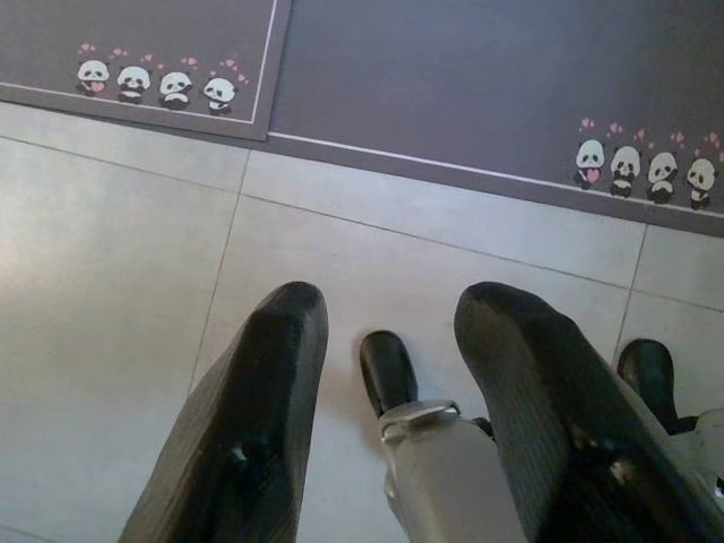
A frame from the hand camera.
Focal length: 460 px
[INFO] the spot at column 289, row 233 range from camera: 25.7 inches
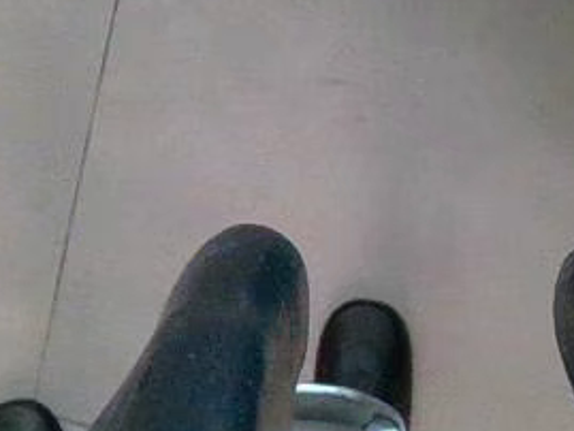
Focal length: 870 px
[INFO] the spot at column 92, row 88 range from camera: 26.7 inches
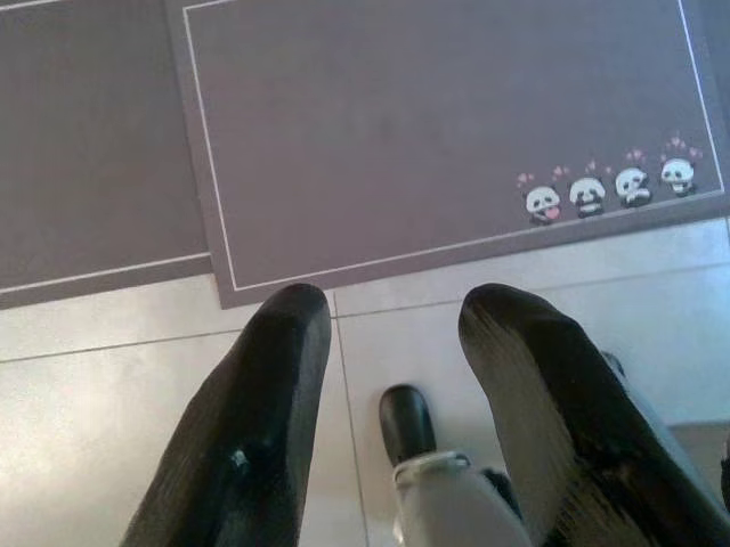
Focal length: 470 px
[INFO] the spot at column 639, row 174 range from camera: 25.2 inches
